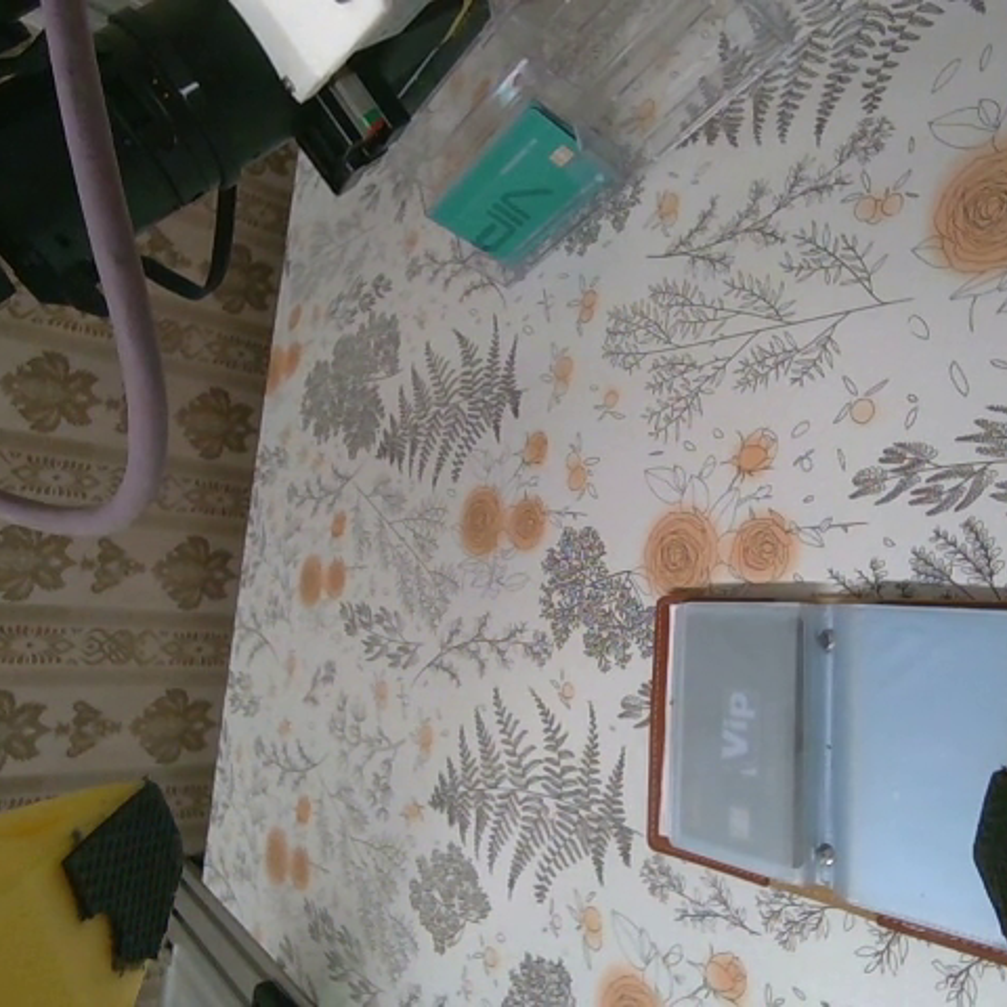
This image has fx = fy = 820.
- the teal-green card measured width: 0.055m.
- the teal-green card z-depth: 0.412m.
